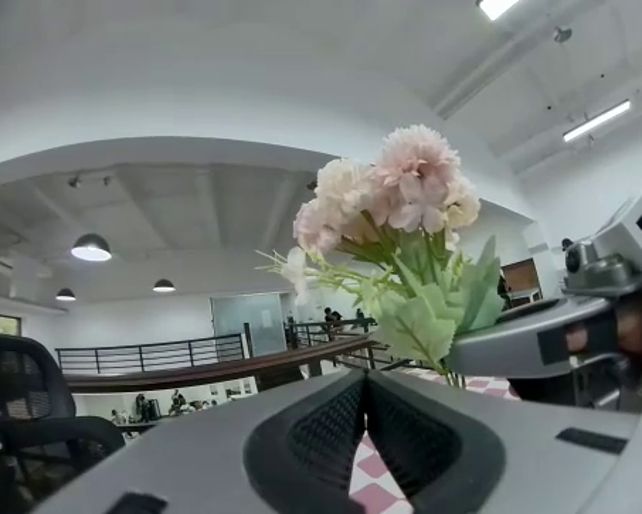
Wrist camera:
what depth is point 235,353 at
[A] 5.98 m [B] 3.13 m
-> A
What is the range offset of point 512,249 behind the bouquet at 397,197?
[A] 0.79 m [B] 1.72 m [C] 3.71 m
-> C
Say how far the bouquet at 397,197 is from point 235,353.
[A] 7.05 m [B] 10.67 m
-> A
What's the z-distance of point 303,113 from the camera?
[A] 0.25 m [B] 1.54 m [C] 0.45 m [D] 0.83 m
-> B
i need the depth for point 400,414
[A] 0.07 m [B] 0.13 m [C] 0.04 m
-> A
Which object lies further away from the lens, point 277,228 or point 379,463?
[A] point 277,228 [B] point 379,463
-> A
